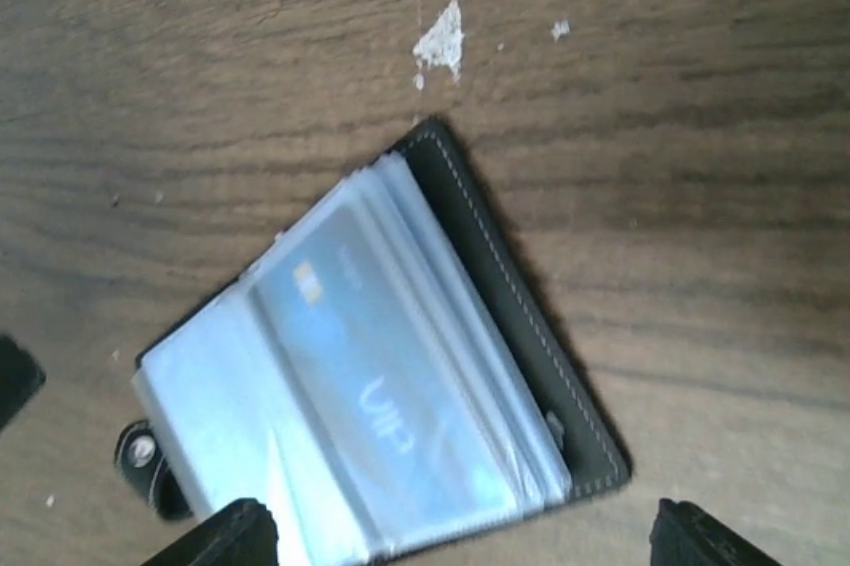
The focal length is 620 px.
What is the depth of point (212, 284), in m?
0.21
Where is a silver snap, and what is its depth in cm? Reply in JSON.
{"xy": [144, 445], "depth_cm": 23.2}
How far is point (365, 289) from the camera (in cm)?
16.2
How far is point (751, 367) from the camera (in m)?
0.14
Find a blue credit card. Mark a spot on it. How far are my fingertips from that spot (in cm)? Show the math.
Where the fingertips would meet: at (464, 538), depth ≈ 9.5 cm
Blue credit card: at (410, 448), depth ≈ 16.8 cm
Ahead = object depth - fingertip depth = 16.8 - 9.5 = 7.3 cm
Right of the fingertips ≈ -1.3 cm
Down from the fingertips ≈ 0.2 cm
Total distance = √(ahead² + right² + down²) = √(7.3² + (-1.3)² + 0.2²) = 7.4 cm
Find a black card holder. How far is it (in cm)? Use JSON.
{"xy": [594, 450], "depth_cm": 15.3}
